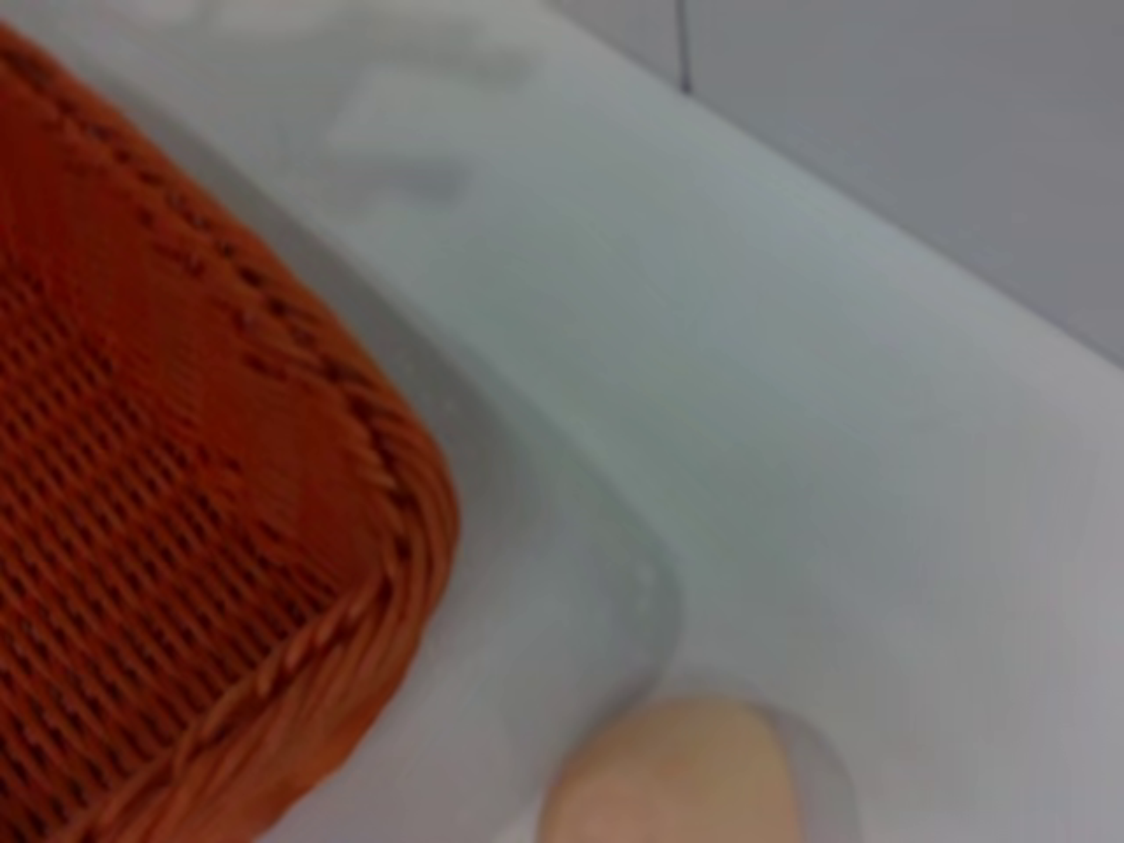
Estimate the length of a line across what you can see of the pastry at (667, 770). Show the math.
Actual size ~ 5.4 cm
Edge pixels: (562, 770), (789, 770)
Apparent size = 789 - 562 = 227 px
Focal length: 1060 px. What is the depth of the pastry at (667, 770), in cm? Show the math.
Depth = focal length * actual size / apparent size = 1060 * 5.4 / 227 = 25.2 cm
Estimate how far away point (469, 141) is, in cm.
36.0
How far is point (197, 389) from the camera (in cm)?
28.3
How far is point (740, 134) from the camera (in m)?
0.347
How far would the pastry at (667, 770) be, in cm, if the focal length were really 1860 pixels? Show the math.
Depth = focal length * actual size / apparent size = 1860 * 5.4 / 227 = 44.2 cm
